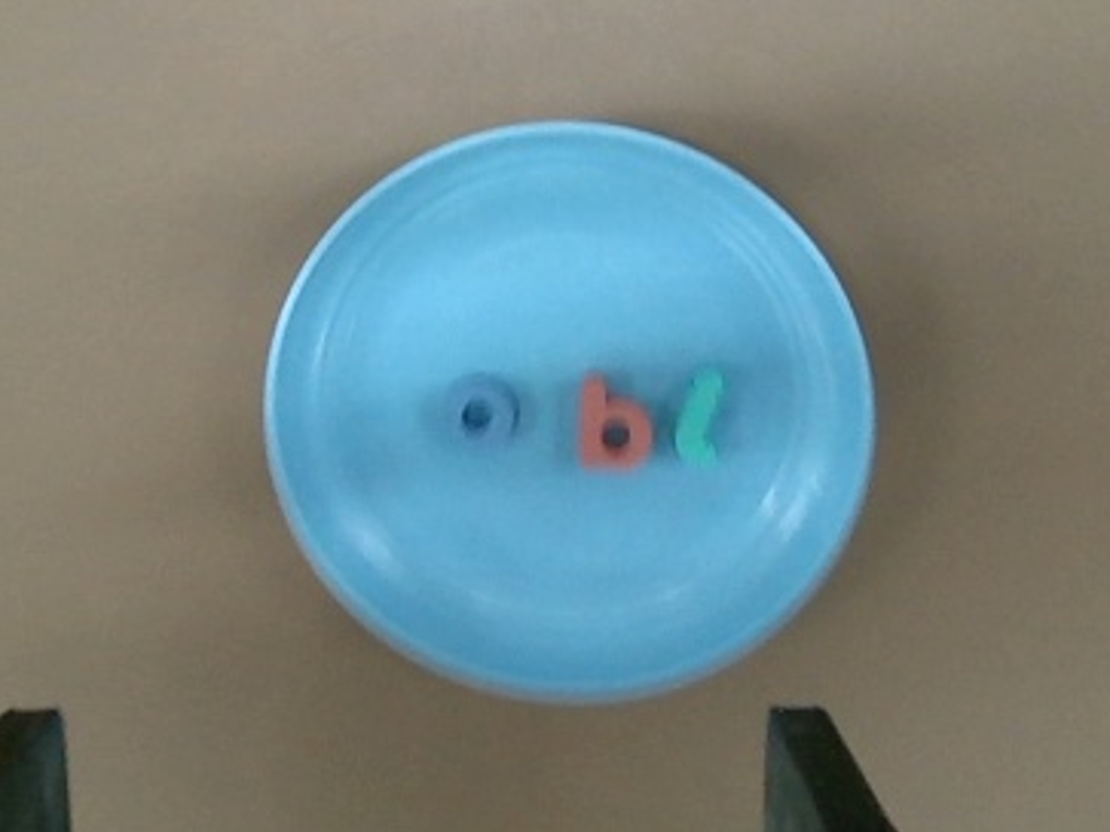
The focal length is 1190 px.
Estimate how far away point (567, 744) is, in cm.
43.7
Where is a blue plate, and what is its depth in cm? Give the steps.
Position in the image: (558, 533)
Endpoints: (267, 411), (873, 411)
Size in pixels = 873 - 267 = 606 px
Physical size ~ 19.5 cm
Distance = focal length * physical size / size in pixels = 1190 * 19.5 / 606 = 38.3 cm
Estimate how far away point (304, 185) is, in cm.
39.6
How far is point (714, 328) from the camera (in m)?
0.391
